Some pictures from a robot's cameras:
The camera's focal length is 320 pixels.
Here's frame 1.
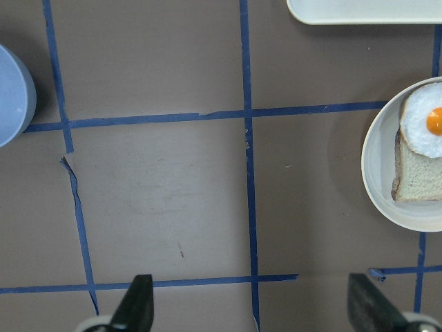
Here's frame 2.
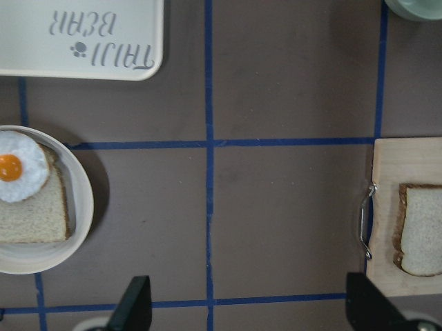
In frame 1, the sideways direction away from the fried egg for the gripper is left.
